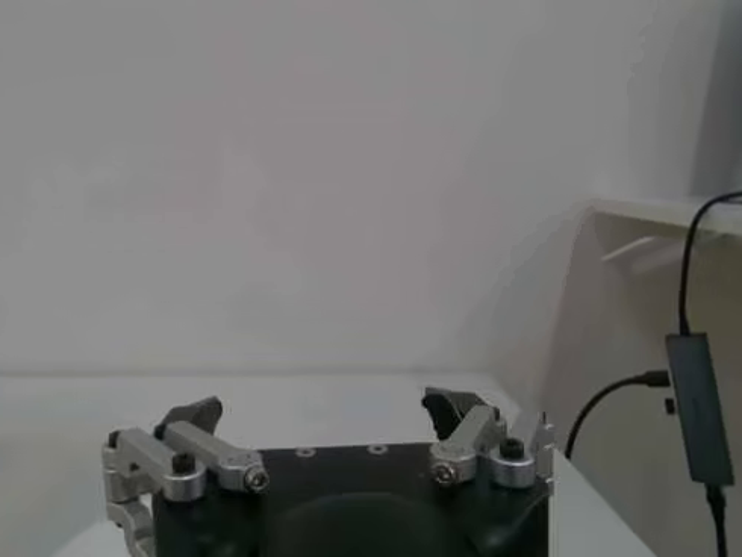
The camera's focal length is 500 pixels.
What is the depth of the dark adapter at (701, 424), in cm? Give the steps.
Actual size ≈ 12.2 cm
Edges: (685, 335), (713, 485)
Size in pixels = sqrt((713 - 685)^2 + (485 - 335)^2) = 153 px
Depth = focal length * actual size / size in pixels = 500 * 12.2 / 153 = 39.9 cm
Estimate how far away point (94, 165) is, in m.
0.56
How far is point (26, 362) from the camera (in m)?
0.62
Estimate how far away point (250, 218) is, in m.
0.58
